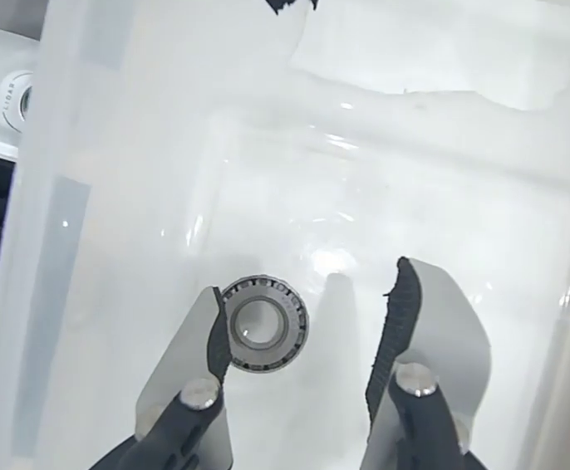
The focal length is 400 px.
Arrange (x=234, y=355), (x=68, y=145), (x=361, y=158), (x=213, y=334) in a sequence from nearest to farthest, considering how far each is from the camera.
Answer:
(x=68, y=145), (x=213, y=334), (x=234, y=355), (x=361, y=158)

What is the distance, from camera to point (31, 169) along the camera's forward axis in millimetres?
73

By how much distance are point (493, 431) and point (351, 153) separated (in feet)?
0.45

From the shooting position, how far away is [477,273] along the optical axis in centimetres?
16.6

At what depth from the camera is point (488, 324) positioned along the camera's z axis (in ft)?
0.54

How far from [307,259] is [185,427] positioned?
0.326 feet

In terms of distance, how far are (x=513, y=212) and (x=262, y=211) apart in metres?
0.11

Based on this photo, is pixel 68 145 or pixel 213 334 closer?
pixel 68 145

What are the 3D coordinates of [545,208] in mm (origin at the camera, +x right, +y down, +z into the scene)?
(112, -12, 168)

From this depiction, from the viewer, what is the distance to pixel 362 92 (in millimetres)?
144

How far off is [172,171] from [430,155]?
10.8 centimetres

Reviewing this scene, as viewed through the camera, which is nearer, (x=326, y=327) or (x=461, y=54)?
(x=461, y=54)

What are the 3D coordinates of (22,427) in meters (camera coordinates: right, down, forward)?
(-0.052, 0.037, 0.073)

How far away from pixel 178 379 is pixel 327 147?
0.379 feet

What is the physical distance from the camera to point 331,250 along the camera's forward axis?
167 millimetres

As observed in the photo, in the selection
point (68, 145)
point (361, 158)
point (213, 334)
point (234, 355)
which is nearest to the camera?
point (68, 145)

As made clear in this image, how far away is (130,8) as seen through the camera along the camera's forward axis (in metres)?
0.09

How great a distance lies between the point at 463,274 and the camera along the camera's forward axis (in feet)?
0.55

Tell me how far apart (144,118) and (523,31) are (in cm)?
13.3

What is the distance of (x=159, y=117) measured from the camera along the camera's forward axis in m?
0.17

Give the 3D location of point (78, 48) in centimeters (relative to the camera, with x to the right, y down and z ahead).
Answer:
(-3.8, -3.4, 7.6)

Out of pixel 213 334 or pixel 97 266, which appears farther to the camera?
pixel 97 266

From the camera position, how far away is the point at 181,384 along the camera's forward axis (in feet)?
0.28
